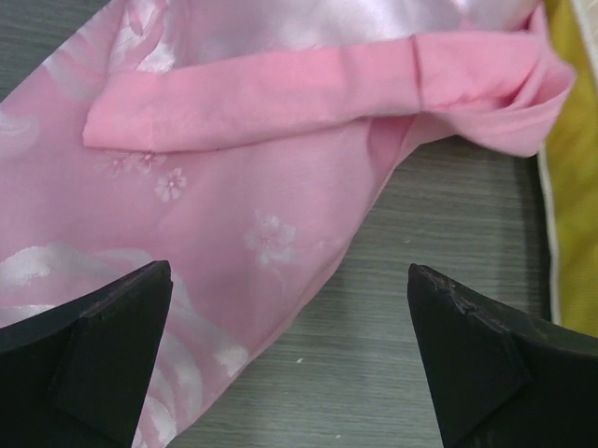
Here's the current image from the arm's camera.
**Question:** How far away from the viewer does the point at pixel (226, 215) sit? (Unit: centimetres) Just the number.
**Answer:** 18.1

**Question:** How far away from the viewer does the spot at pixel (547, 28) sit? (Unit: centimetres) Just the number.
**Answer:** 21.7

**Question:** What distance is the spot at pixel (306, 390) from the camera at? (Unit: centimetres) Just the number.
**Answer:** 22.1

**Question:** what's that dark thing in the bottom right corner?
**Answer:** it's one of the gripper's fingers.

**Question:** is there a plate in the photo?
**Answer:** no, there's no plate in view.

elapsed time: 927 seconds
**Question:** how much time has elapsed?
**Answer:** 927 seconds have elapsed.

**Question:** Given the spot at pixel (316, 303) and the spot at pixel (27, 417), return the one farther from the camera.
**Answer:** spot at pixel (316, 303)

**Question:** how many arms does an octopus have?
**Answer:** eight arms

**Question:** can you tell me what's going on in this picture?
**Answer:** a shiny pink cloth with a pale flower pattern and a pink band lies on a grey wood-look surface, with something yellow on the right and two dark gripper fingers at the bottom.

